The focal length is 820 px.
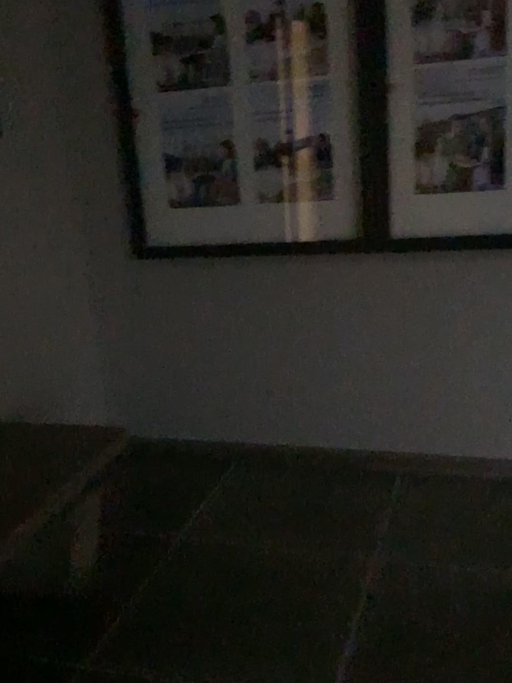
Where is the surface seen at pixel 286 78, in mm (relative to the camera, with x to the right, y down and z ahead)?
(107, -946, 2971)

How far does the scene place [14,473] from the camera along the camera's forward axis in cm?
235

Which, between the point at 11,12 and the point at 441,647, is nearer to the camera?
the point at 441,647

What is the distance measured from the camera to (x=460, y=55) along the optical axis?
9.10 ft

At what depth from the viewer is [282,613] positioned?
238 cm

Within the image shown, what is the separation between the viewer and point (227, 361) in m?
3.37

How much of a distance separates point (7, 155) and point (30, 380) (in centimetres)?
85

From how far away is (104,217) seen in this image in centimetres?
332

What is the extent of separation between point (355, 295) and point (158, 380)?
938mm

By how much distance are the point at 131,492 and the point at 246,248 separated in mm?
1054

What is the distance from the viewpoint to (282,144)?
3036 mm

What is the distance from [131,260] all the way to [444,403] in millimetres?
1375

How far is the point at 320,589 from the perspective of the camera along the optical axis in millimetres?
2492

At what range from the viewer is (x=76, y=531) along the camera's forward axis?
9.45ft

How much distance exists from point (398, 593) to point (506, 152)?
58.5 inches

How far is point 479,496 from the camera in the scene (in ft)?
9.90

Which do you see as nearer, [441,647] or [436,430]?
[441,647]

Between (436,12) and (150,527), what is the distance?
2.02 meters

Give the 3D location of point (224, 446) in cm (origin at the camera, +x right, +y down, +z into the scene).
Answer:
(-14, 45, 348)

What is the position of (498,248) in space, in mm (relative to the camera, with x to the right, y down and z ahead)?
(850, -325, 2925)
